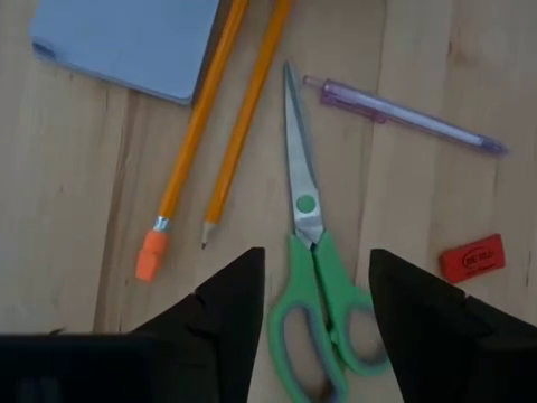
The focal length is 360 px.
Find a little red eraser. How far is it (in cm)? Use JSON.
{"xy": [473, 259], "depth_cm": 23.3}
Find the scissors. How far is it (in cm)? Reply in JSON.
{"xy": [317, 273], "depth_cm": 20.8}
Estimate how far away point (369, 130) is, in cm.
22.1
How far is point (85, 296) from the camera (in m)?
0.18
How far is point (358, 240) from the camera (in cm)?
21.8
